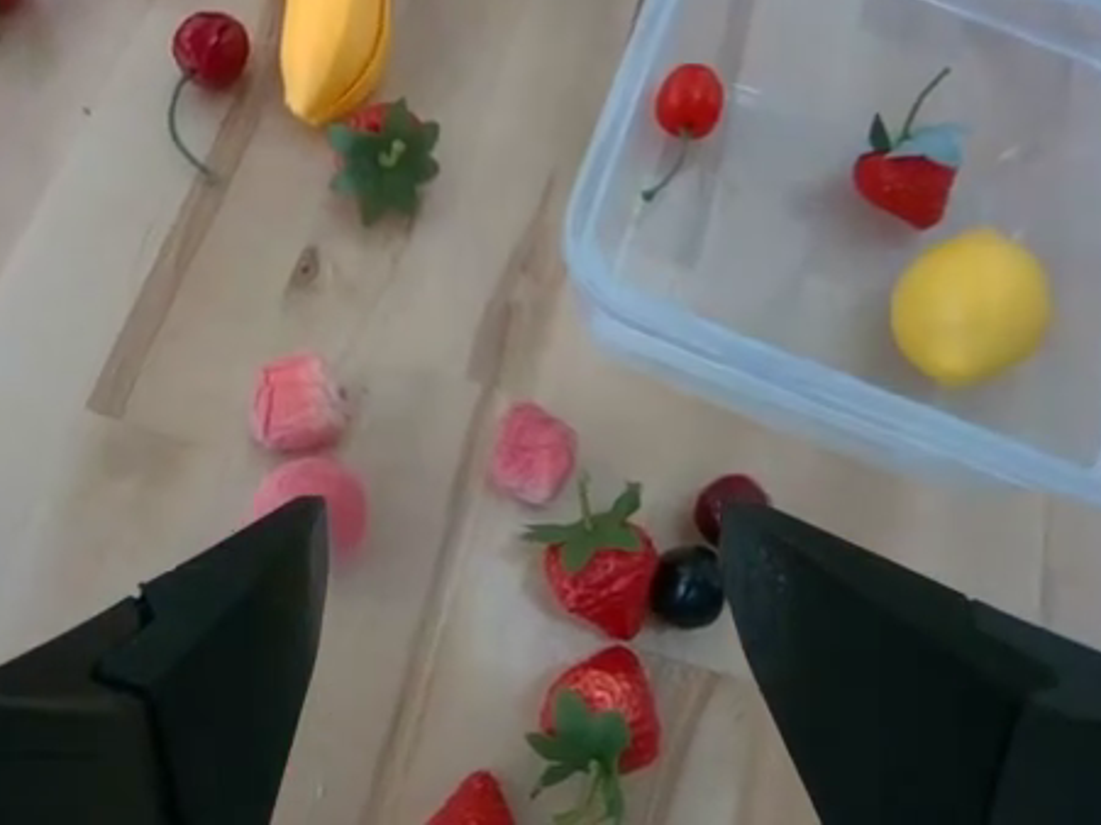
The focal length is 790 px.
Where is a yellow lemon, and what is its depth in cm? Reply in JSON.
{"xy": [970, 306], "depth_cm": 23.8}
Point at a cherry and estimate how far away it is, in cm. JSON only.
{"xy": [687, 101], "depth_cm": 27.4}
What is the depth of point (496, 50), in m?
0.300
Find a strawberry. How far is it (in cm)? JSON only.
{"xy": [909, 179], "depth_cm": 27.3}
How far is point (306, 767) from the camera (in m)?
0.218
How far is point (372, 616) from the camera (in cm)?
23.2
